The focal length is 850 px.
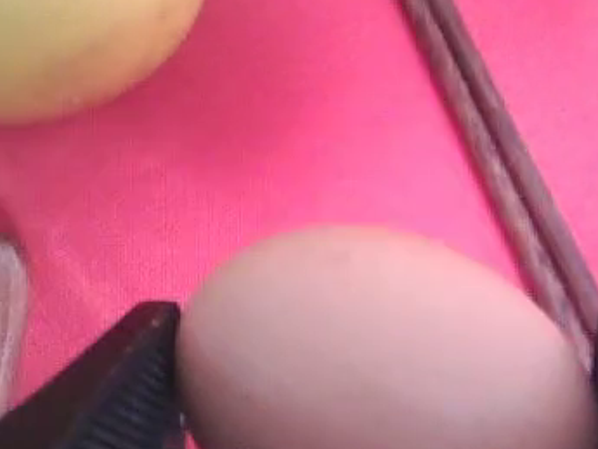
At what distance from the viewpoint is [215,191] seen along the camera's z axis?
16.9cm

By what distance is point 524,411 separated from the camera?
9.5 centimetres

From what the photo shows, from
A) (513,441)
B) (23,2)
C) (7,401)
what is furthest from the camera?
(7,401)

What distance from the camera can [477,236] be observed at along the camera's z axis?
170mm

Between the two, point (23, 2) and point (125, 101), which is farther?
point (125, 101)

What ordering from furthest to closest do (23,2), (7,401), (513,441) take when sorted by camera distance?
(7,401) > (23,2) > (513,441)

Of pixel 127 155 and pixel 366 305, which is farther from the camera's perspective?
pixel 127 155

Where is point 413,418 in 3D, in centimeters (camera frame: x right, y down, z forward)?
(1.2, 2.1, 9.3)

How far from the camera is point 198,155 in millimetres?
169

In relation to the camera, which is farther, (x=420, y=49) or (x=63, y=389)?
(x=420, y=49)

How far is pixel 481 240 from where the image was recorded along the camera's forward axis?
170 mm

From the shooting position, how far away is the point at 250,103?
0.17 m

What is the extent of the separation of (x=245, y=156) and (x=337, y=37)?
3.0cm

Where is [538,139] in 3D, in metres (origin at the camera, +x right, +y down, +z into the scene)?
(0.048, -0.017, 0.169)

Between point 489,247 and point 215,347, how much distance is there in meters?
0.08

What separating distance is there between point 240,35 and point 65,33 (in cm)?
4.8

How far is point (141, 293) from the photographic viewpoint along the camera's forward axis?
0.553 ft

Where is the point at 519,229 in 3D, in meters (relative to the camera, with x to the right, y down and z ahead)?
(0.044, 0.001, 0.168)

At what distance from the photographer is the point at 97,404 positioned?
93 millimetres

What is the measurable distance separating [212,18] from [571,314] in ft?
0.30

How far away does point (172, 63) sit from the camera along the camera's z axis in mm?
170

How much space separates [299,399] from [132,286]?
79 millimetres
